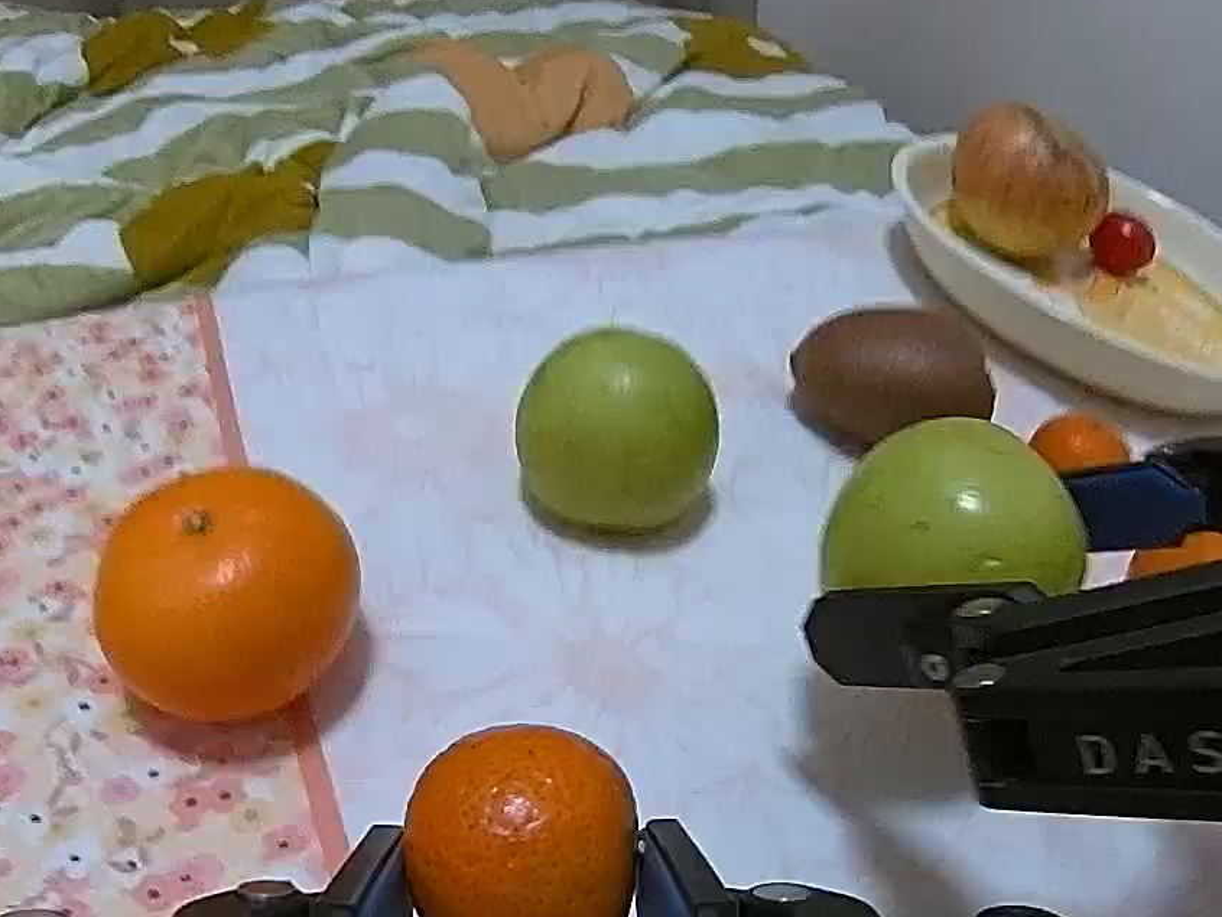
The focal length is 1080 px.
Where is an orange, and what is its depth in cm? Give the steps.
Pixel: (227, 581)
Endpoints: (94, 594), (357, 594)
Span in the image = 357 − 94 = 263 px
Real span ≈ 5.6 cm
Distance from the camera = focal length × real span / span in the image = 1080 × 5.6 / 263 = 23.0 cm
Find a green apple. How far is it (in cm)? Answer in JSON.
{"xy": [949, 503], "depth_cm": 19.2}
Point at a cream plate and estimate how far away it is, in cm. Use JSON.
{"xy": [1037, 319], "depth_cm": 34.1}
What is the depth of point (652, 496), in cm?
26.9
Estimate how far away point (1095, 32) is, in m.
0.87
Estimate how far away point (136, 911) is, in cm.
19.9
